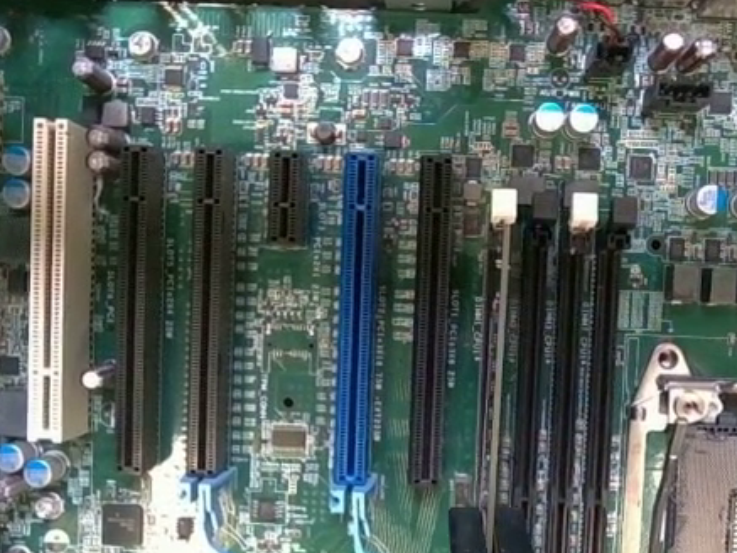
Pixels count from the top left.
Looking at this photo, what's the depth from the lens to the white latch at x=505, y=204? 16.9 cm.
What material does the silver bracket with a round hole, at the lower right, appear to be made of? It appears to be made of metal.
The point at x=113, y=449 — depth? 19.5 cm.
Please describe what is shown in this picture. The picture shows a green computer motherboard with a row of expansion slots in white, black and blue, memory slots to their right, and part of a processor socket at the lower right.
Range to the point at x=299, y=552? 18.9 cm.
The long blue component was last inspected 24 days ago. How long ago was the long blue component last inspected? 24 days ago
